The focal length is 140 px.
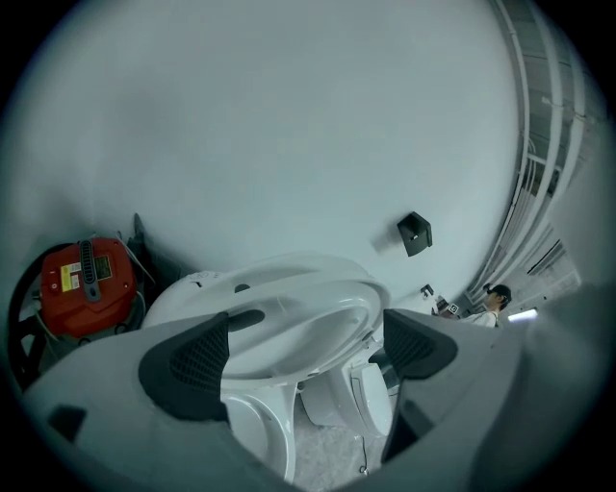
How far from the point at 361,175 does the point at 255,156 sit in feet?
1.043

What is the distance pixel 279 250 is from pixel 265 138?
37.0 cm

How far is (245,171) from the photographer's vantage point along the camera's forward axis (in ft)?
1.148

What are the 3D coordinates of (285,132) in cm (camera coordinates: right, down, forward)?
(-5.7, -28.0, 31.0)

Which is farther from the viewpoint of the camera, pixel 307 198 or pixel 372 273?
pixel 372 273

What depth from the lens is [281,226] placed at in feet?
1.573

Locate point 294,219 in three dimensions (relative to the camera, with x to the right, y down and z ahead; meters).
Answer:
(-0.046, -0.079, 0.474)

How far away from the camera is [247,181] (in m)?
0.367

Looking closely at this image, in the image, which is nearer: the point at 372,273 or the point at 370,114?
the point at 370,114

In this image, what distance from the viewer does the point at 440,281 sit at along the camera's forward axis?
130.7 centimetres

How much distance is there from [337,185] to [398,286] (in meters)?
1.010

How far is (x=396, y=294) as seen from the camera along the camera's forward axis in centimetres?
110.5

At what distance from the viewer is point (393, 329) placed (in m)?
0.069

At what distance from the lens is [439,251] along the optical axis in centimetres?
84.9

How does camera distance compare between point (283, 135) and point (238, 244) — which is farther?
point (238, 244)

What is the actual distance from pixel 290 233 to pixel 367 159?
1.140 ft

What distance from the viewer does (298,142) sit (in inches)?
13.10

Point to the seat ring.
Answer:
(318, 322)
